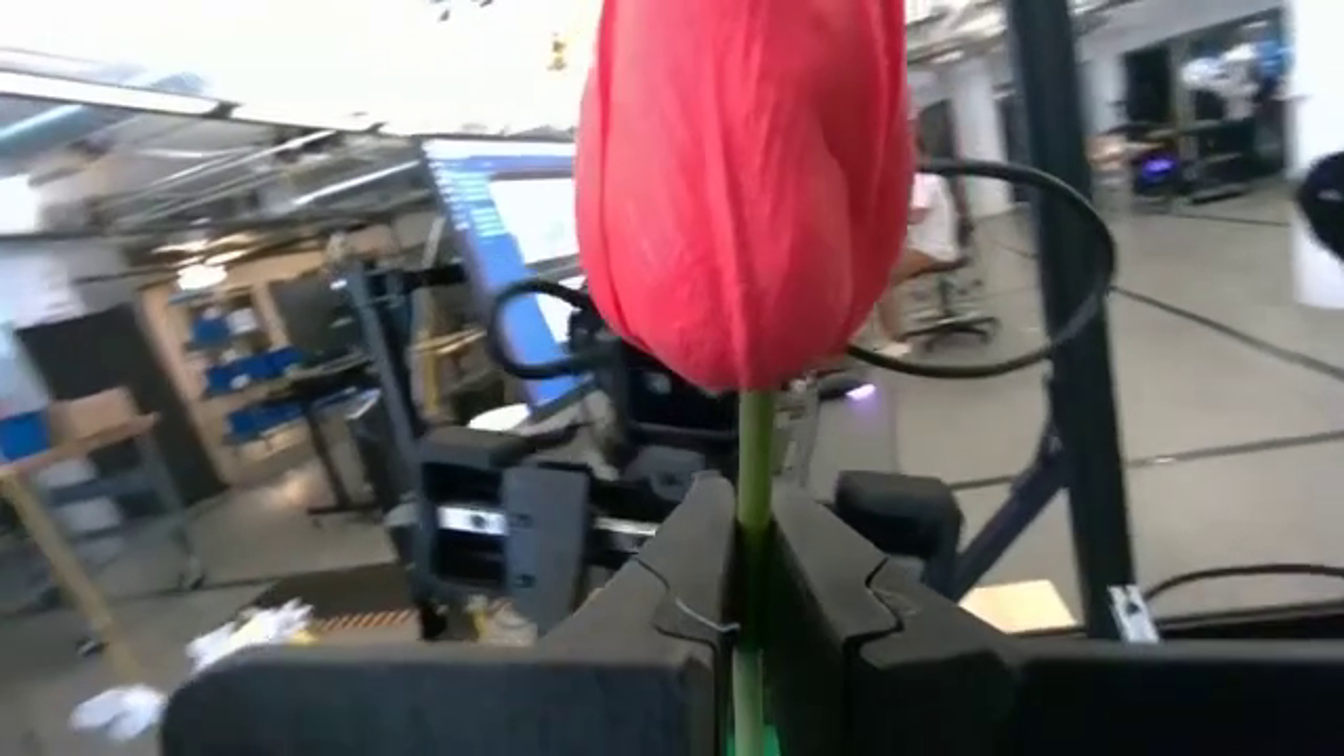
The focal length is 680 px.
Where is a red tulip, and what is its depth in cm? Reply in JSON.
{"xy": [744, 164], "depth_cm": 7.4}
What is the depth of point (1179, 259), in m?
4.983
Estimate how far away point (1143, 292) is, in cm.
456.4
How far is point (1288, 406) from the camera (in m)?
2.821
